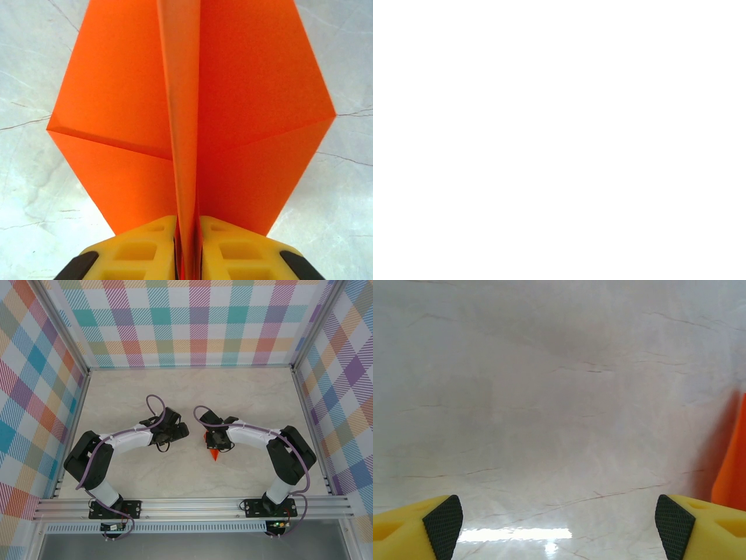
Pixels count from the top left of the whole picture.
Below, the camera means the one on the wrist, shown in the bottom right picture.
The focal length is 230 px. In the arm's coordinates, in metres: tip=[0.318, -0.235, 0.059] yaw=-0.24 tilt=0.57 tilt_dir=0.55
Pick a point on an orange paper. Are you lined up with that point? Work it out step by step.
Orange paper: pixel (734, 472)
Where the gripper would land: (528, 479)
Offset right in the image ≈ 0.168 m
Offset up in the image ≈ -0.013 m (as if seen from straight overhead; perspective puts the point's pixel above the landing spot)
Image right, in the arm's axes = (cos(yaw), sin(yaw)) = (cos(-0.24), sin(-0.24)) = (0.971, -0.238)
Image up, in the arm's axes = (-sin(yaw), cos(yaw)) = (0.238, 0.971)
Move = offset right * image right + offset up * image up = 0.168 * (0.971, -0.238) + (-0.013) * (0.238, 0.971) = (0.160, -0.053) m
Goal = tip + move = (0.318, -0.235) + (0.160, -0.053) = (0.478, -0.288) m
Distance to move = sqrt(0.160^2 + (-0.053)^2) = 0.169 m
Lined up (within 0.02 m)? 0.169 >= 0.02, so no
